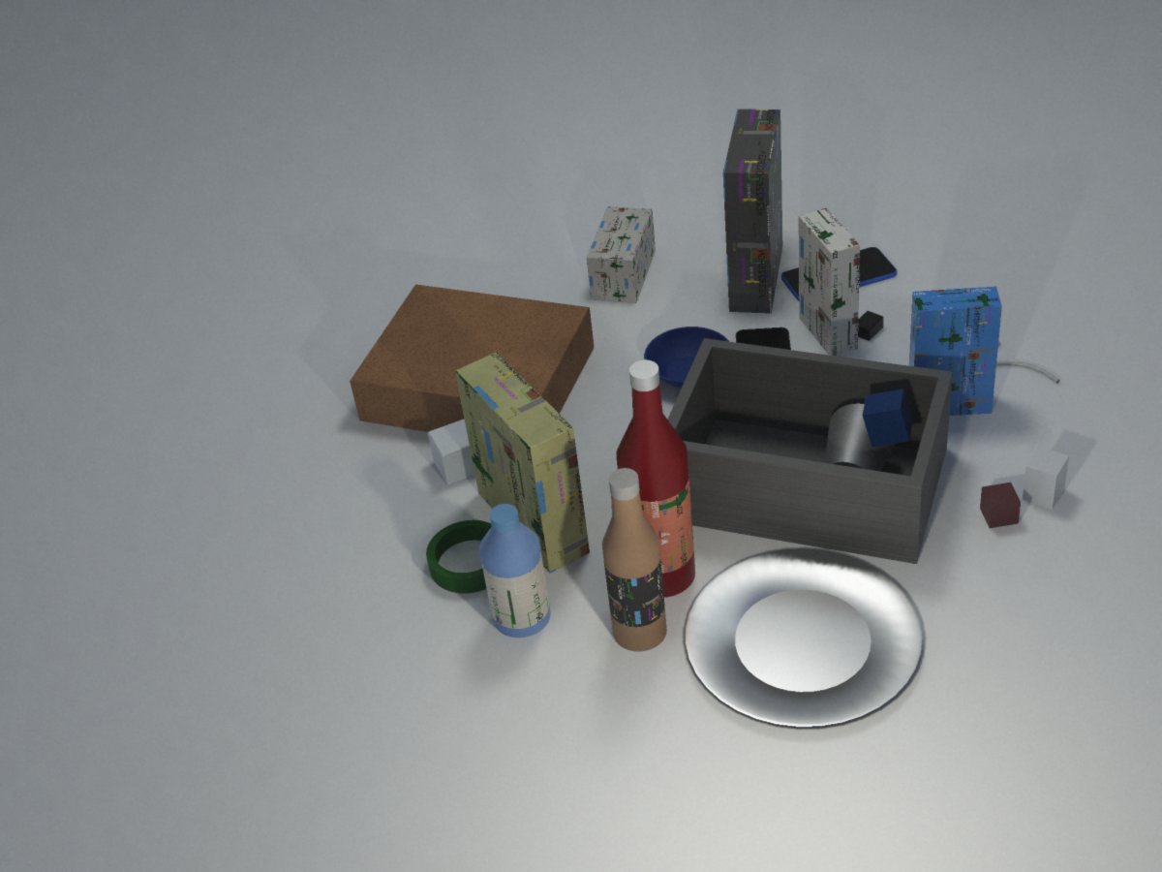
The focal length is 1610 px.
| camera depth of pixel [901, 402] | 1.81 m |
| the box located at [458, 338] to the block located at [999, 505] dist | 0.72 m |
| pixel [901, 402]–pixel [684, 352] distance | 0.39 m |
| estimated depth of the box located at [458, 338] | 2.09 m |
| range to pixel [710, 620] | 1.76 m |
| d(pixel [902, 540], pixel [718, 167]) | 0.87 m |
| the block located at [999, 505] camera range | 1.82 m |
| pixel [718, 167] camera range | 2.47 m |
